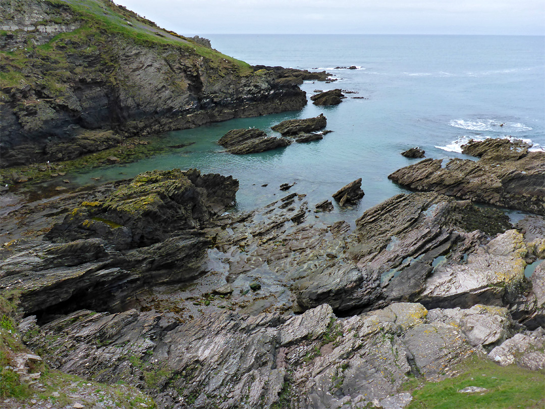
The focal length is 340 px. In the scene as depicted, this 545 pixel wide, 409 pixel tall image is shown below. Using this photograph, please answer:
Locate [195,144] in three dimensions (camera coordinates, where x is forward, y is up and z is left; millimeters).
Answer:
(66000, 11752, 14998)

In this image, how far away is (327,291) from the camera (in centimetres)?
2502

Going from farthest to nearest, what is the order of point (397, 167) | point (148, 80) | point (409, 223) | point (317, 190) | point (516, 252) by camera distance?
1. point (148, 80)
2. point (397, 167)
3. point (317, 190)
4. point (409, 223)
5. point (516, 252)

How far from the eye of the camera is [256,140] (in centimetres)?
6519

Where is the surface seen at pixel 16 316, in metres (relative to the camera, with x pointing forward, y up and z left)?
(18.55, -6.12, 14.03)

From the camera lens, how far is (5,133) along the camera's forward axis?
50.4 m

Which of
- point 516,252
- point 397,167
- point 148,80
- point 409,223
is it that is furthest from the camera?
point 148,80

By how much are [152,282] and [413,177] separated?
123 feet

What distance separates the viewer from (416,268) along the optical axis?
2645cm

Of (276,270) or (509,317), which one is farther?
(276,270)

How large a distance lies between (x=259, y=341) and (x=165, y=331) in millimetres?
5943

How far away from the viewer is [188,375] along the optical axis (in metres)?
16.9

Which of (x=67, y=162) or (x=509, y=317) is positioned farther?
(x=67, y=162)

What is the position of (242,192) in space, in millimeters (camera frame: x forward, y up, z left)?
(46375, 1624, 4112)

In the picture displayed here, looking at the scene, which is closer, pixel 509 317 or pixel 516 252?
pixel 509 317

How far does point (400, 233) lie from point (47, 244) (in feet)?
99.6

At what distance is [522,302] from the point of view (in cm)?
2186

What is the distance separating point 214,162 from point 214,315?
3933cm

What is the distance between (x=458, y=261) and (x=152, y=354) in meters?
24.1

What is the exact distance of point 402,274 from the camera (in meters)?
26.5

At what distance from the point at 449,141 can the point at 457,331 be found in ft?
192

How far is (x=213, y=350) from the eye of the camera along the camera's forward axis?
18.2m

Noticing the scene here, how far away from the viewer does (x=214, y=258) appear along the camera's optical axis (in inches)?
1260
